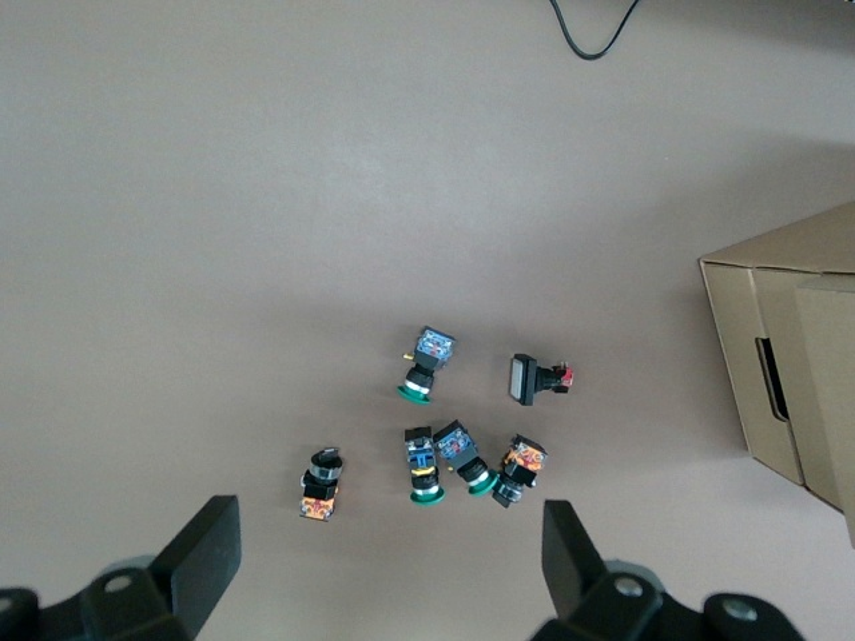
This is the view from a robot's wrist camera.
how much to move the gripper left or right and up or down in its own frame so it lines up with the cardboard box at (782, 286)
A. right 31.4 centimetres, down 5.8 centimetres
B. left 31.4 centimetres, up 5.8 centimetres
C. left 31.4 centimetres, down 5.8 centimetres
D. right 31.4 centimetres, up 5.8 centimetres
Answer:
D
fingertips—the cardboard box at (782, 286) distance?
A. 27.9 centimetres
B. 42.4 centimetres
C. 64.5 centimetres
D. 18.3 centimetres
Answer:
B
